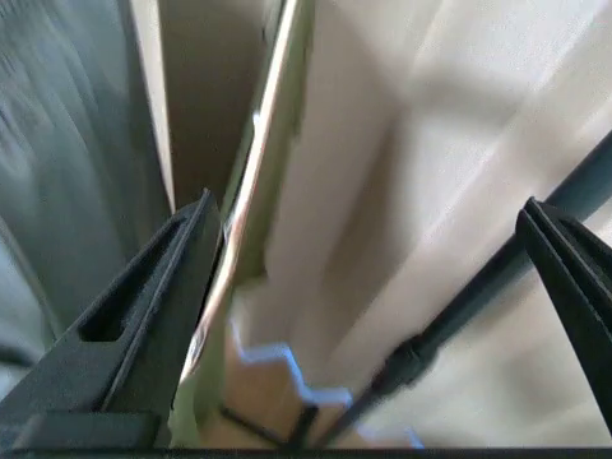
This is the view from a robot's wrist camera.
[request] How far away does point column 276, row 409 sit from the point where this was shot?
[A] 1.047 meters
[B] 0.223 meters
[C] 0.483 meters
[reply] [A] 1.047 meters
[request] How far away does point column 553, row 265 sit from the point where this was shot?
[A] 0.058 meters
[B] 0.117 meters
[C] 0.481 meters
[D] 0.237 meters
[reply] [B] 0.117 meters
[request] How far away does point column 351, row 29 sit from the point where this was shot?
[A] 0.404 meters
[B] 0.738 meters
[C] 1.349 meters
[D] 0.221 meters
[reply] [A] 0.404 meters
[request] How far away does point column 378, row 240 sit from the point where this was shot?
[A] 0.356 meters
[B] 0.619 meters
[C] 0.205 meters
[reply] [B] 0.619 meters
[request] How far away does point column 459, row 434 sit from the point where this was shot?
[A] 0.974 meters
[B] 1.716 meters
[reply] [A] 0.974 meters
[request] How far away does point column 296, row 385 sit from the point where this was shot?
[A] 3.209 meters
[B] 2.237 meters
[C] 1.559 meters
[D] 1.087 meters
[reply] [D] 1.087 meters
